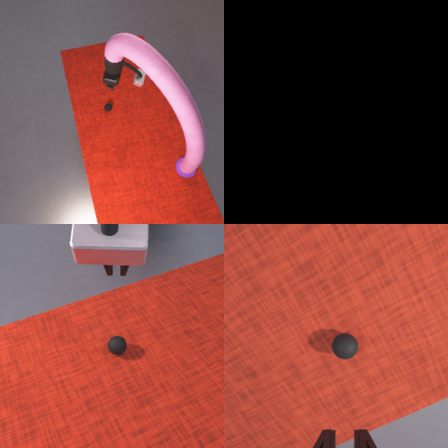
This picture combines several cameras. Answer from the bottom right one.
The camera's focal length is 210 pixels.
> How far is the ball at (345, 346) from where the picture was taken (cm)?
30.1 cm
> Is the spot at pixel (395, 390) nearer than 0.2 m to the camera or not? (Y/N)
N
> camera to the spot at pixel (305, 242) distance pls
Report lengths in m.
0.300 m
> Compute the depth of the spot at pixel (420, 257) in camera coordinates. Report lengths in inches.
11.6 in
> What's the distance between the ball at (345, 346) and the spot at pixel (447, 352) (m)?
0.170 m
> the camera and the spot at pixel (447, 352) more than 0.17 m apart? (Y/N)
Y
